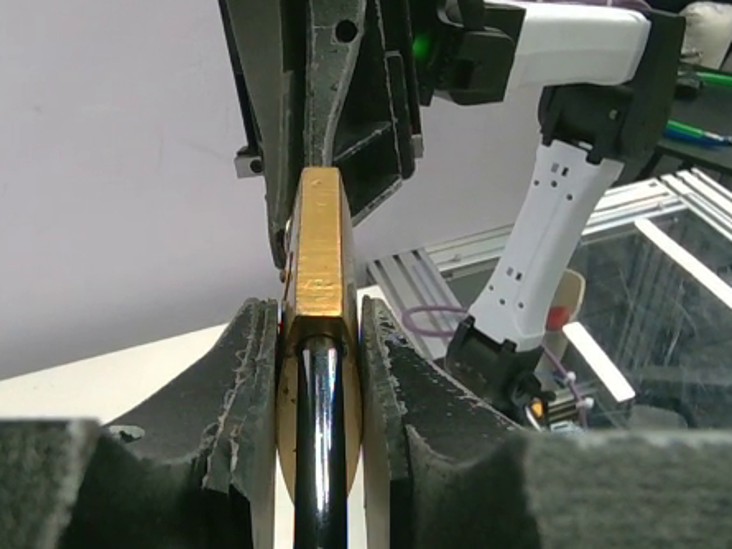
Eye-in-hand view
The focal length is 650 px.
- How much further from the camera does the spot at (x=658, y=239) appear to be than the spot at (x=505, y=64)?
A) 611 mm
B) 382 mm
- A
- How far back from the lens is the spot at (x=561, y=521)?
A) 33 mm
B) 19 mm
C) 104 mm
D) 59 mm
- A
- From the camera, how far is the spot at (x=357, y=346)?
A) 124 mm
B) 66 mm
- A
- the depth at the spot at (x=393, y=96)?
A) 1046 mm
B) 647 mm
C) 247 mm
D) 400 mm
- C
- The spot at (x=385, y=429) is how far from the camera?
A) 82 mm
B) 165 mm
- A
